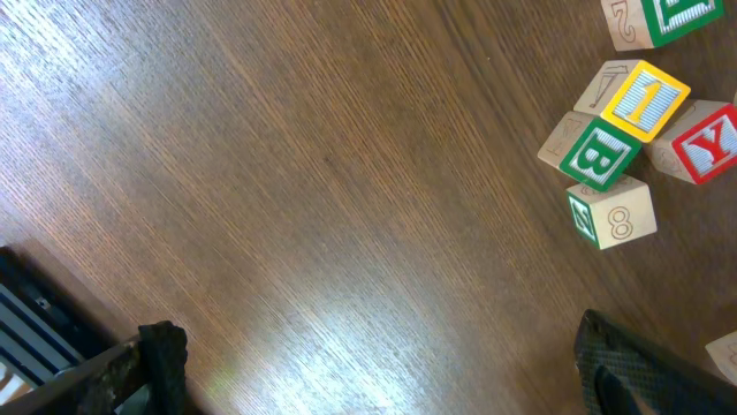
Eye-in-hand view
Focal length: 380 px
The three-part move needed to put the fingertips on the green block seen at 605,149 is 4.7 inches to the right, 0.7 inches up and 4.4 inches forward.
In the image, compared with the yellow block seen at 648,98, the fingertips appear lower.
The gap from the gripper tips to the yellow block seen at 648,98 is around 7.1 inches.
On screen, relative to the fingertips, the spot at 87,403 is lower.
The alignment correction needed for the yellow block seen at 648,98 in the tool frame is 5.3 inches to the right and 1.6 inches up.
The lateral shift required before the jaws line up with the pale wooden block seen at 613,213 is 5.1 inches to the right.
